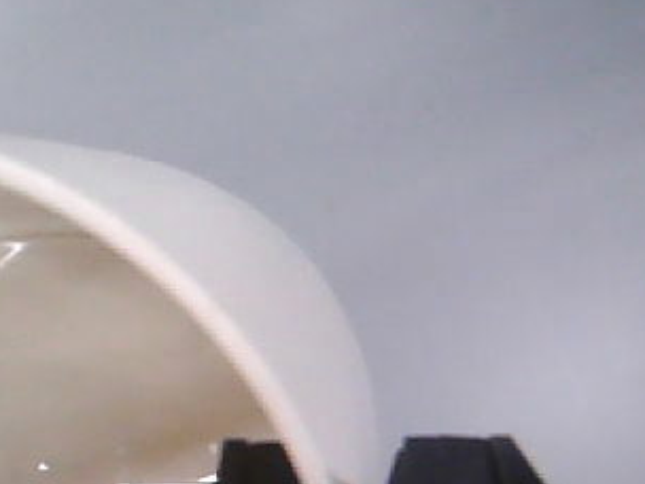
The white bin near <9, 455>: more than 0.12 m from the lens or not? Answer yes or no.

Yes.

Who's farther from the camera here, the surface at <474, 374> or the surface at <298, 359>?

The surface at <474, 374>.

How far does the camera sit from the surface at <612, 115>? Report lengths in m.

Around 1.34 m.

